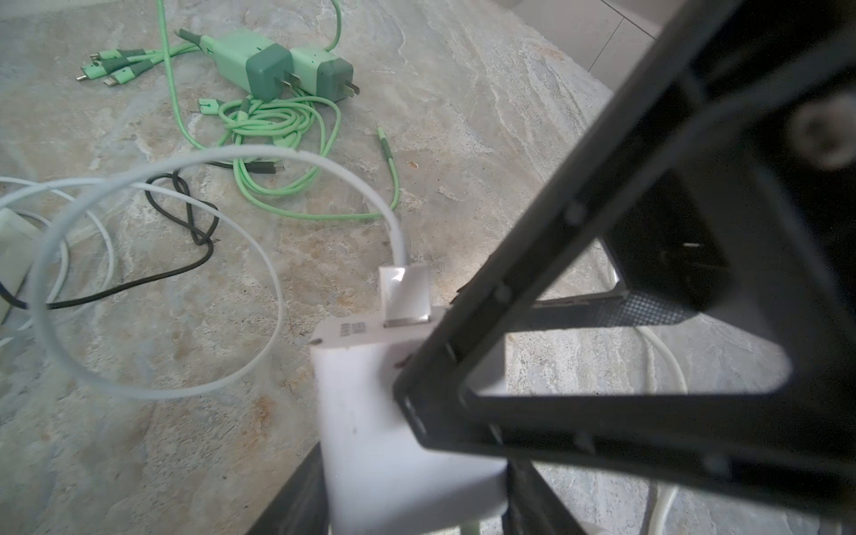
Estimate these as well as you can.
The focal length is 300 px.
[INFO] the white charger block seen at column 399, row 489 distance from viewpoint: 2.8 inches
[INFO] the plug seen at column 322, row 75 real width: 1.6 inches
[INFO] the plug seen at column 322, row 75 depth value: 10.3 inches
